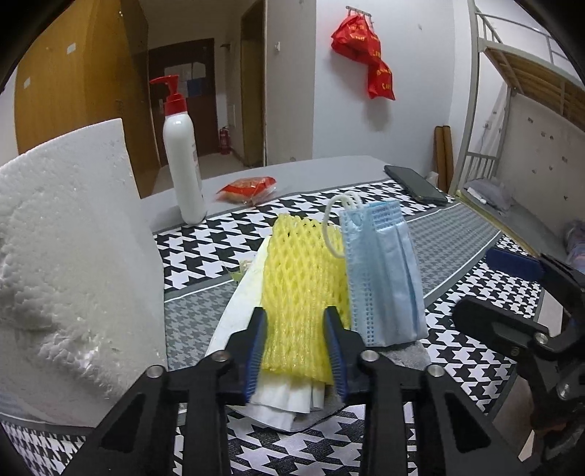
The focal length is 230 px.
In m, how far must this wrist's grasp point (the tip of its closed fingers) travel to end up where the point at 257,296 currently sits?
0.025

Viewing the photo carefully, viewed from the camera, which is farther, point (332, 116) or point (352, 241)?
point (332, 116)

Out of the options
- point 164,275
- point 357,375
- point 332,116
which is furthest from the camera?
point 332,116

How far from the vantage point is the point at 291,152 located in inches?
59.81

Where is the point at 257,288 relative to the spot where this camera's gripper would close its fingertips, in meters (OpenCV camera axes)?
(-0.023, -0.013, 0.010)

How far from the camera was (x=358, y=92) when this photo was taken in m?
1.116

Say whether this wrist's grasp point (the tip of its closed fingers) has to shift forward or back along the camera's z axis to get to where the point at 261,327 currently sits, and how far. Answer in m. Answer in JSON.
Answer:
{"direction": "back", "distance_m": 0.029}

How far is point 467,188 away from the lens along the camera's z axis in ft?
3.606

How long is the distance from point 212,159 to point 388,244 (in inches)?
139.02

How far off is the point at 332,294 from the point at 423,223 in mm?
242

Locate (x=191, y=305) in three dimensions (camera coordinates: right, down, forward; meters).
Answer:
(-0.092, 0.045, 0.182)

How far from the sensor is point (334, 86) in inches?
40.94

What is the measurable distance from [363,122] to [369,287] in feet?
4.994

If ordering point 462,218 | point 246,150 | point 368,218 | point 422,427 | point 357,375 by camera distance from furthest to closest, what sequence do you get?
point 246,150 → point 462,218 → point 368,218 → point 357,375 → point 422,427

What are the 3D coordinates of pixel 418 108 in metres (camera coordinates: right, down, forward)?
(1.026, -1.201, 1.355)

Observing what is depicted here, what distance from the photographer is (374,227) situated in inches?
4.47

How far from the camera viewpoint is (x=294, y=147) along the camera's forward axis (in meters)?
1.455

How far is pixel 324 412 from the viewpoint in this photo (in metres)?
0.107

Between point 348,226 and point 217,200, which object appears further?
point 217,200

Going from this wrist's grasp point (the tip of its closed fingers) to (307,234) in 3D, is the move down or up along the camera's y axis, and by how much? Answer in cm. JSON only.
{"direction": "up", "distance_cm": 4.8}

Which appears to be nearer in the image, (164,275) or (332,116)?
(164,275)

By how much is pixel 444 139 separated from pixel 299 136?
1.493 metres

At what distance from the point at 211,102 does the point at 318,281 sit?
12.551ft

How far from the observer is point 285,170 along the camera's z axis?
1.404 feet

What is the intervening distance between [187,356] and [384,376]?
5.56 inches

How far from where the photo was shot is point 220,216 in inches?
11.56

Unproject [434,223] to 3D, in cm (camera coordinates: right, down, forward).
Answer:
(21.2, -4.8, 29.3)
